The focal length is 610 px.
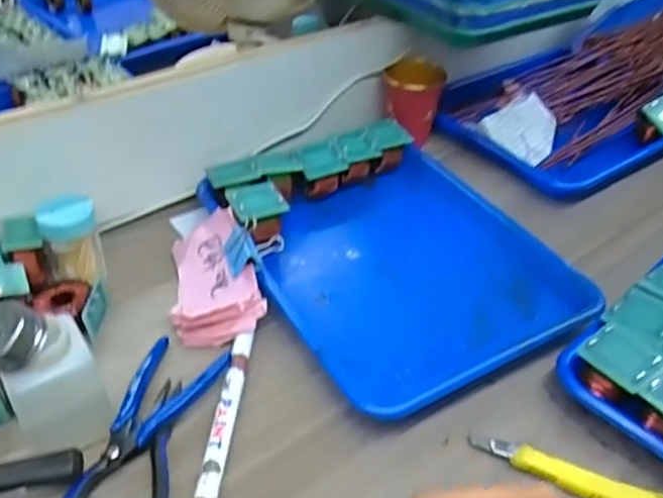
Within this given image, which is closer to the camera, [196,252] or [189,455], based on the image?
[189,455]

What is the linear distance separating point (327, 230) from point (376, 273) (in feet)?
0.261

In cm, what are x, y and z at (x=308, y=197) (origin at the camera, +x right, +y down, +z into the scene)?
(-2.5, -5.4, 64.0)

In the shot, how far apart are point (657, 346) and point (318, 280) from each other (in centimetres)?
27.0

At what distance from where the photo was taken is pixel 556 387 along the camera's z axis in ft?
1.494

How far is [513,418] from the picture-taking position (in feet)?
1.477

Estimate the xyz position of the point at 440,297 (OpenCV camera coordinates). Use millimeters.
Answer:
(98, 44, 549)

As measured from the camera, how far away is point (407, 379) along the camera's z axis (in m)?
0.459

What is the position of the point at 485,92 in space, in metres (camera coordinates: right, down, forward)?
(0.224, -0.228, 0.897)

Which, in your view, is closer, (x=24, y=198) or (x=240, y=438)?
(x=240, y=438)

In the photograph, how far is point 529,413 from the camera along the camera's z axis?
45.5 cm

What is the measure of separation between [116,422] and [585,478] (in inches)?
12.53

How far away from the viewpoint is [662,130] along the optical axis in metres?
0.784

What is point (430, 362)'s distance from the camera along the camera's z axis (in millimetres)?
481

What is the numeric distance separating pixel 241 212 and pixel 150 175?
0.144m

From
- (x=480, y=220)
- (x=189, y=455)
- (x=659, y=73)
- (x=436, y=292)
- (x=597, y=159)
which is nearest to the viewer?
(x=189, y=455)

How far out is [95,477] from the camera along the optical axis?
0.376 meters

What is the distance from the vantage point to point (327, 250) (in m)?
0.586

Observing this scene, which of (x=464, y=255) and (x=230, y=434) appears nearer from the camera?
(x=230, y=434)

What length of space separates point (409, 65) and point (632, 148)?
1.038 ft

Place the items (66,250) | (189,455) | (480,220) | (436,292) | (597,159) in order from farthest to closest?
(597,159)
(480,220)
(436,292)
(66,250)
(189,455)

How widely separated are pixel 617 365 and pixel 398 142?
1.090 feet

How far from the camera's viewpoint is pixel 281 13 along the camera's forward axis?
695 millimetres
